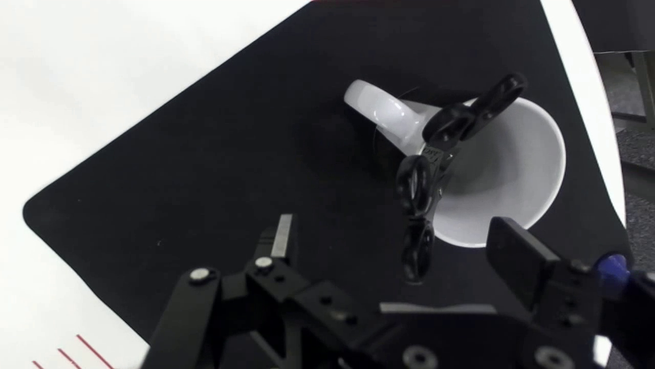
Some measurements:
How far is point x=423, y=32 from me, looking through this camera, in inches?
10 inches
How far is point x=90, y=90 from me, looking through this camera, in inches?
10 inches
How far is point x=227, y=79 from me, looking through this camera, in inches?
10 inches
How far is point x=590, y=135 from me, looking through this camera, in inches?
12 inches
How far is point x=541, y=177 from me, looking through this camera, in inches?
8 inches
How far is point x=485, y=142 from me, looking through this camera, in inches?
10 inches
